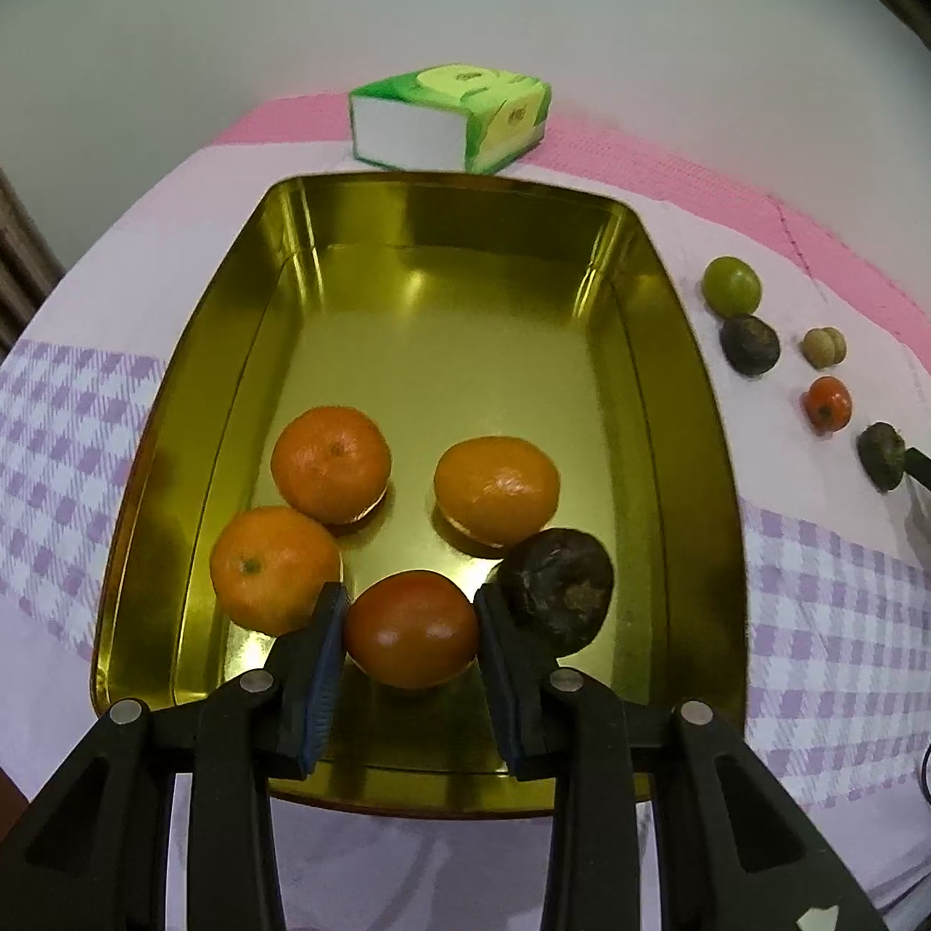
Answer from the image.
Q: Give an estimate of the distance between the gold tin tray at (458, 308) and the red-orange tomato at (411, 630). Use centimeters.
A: Measured in 3D, the distance from the gold tin tray at (458, 308) to the red-orange tomato at (411, 630) is 15.0 centimeters.
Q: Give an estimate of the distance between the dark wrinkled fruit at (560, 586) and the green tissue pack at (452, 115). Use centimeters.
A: Measured in 3D, the distance from the dark wrinkled fruit at (560, 586) to the green tissue pack at (452, 115) is 26.1 centimeters.
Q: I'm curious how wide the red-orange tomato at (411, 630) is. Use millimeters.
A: The red-orange tomato at (411, 630) is roughly 32 millimeters across.
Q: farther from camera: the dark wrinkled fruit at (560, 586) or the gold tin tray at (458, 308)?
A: Depth comparison of the dark wrinkled fruit at (560, 586) and the gold tin tray at (458, 308): the farther is the gold tin tray.
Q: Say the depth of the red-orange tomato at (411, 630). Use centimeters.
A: The distance between the lens and the red-orange tomato at (411, 630) is 10.0 centimeters.
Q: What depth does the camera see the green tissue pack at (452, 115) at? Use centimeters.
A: From the lens, the green tissue pack at (452, 115) is about 19.9 centimeters away.
